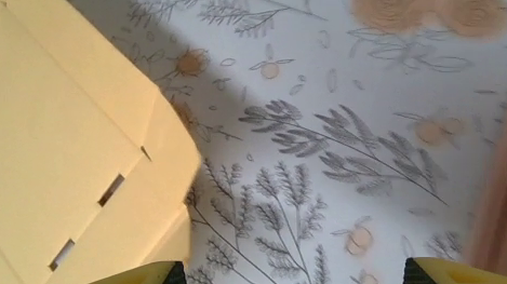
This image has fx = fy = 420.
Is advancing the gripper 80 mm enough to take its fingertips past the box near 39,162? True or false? false
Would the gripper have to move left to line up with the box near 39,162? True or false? true
